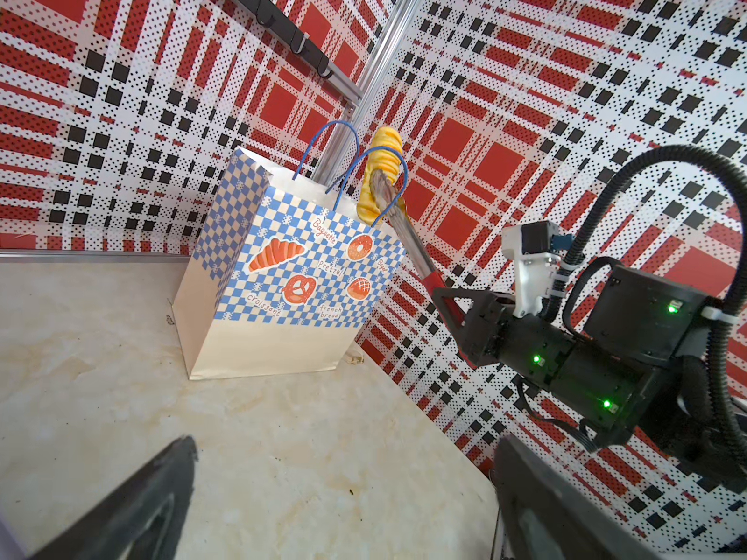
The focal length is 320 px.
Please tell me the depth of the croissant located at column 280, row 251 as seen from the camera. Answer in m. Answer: 0.400 m
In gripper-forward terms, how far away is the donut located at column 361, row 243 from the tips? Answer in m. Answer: 0.378 m
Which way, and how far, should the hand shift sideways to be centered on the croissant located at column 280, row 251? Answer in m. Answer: 0.077 m to the left
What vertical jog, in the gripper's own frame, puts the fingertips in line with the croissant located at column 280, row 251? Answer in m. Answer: 0.066 m down
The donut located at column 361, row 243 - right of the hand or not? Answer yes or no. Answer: yes
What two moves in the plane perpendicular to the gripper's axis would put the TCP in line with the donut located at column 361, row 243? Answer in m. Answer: 0.031 m to the right; 0.083 m down
